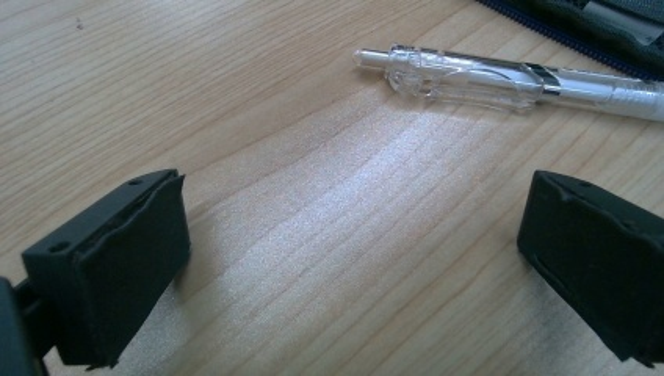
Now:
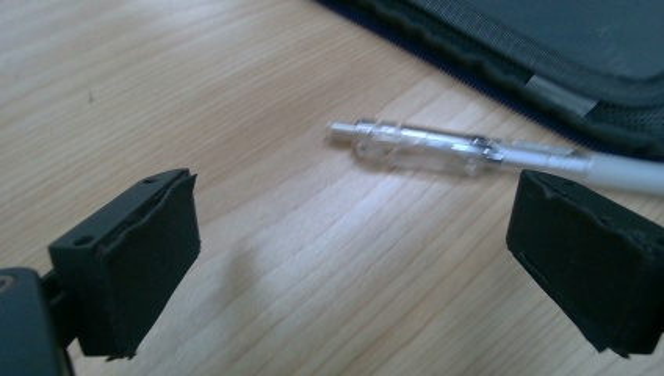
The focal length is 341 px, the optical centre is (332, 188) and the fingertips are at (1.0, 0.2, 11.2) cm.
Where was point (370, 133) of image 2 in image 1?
[407, 61]
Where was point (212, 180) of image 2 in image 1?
[223, 115]
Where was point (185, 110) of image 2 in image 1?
[190, 39]
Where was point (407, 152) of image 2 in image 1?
[450, 83]
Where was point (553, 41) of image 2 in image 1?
out of view
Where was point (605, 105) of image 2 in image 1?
out of view
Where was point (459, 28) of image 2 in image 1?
out of view
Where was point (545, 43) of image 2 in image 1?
out of view
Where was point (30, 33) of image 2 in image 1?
out of view
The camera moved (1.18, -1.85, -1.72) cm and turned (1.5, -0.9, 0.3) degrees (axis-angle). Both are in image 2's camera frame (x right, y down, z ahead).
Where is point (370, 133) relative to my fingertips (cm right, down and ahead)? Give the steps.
Match in image 1: (407, 61)
Lens distortion: small
With the camera's turn undone = (407, 61) rotated by (-1.5, 0.9, -0.3) degrees = (411, 70)
Shift in y = 70 - 133 = -63 px
Pixels from centre = 70 - 188 = -118 px
Depth = (focal length * move down - pixels from centre * move ahead) / shift = (341 * (-1.85) - (-118) * (-1.72)) / (-63) = (-630.85 - 202.96) / (-63) = -833.81 / (-63) = 13.2 cm
Right of the camera = (x - centre x) * depth / focal length = (370 - 332) * 13.2 / 341 = 1.5 cm
Down from the camera = (y - centre y) * depth / focal length = (133 - 188) * 13.2 / 341 = -2.1 cm
From the fingertips = (right, down, depth) - fingertips = (1.5, -2.1, 13.2) - (1.0, 0.2, 11.2) = (0.5, -2.3, 2.0) cm
Would the fingertips close on that exact spot? no
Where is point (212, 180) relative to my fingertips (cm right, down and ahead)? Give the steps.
Match in image 1: (223, 115)
Lens distortion: small
With the camera's turn undone = (223, 115) rotated by (-1.5, 0.9, -0.3) degrees = (229, 125)
Shift in y = 125 - 180 = -55 px
Pixels from centre = 125 - 188 = -63 px
Depth = (focal length * move down - pixels from centre * move ahead) / shift = (341 * (-1.85) - (-63) * (-1.72)) / (-55) = (-630.85 - 108.36) / (-55) = -739.21 / (-55) = 13.4 cm
Right of the camera = (x - centre x) * depth / focal length = (212 - 332) * 13.4 / 341 = -4.7 cm
Down from the camera = (y - centre y) * depth / focal length = (180 - 188) * 13.4 / 341 = -0.3 cm
From the fingertips = (right, down, depth) - fingertips = (-4.7, -0.3, 13.4) - (1.0, 0.2, 11.2) = (-5.7, -0.5, 2.2) cm
Would the fingertips close on that exact spot? no
